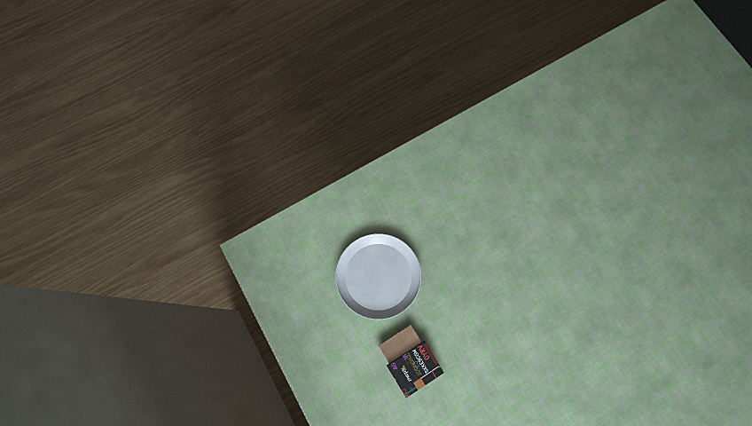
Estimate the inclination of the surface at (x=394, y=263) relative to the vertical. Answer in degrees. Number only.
90

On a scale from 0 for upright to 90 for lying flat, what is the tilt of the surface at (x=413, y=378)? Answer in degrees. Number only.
75

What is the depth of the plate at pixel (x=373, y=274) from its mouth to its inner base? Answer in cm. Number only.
1.5

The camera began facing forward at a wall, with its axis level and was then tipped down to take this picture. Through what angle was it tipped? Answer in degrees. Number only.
76

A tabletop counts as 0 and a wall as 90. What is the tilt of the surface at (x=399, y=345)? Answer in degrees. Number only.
0

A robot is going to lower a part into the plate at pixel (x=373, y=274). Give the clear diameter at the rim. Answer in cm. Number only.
17.7

